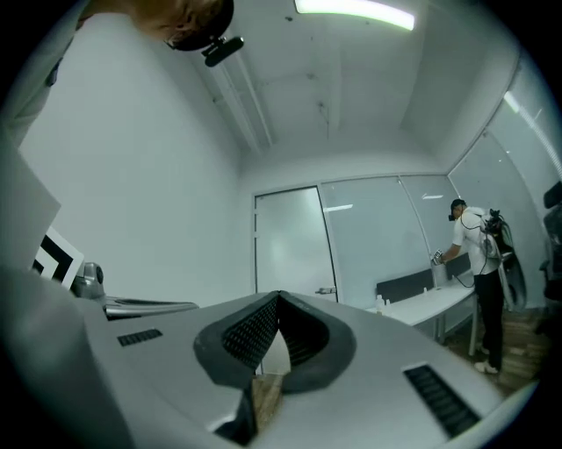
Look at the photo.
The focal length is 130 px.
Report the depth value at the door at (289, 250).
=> 148 cm
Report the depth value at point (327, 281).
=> 129 cm
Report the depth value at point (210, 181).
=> 129 cm
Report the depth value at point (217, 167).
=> 144 cm
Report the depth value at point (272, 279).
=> 140 cm
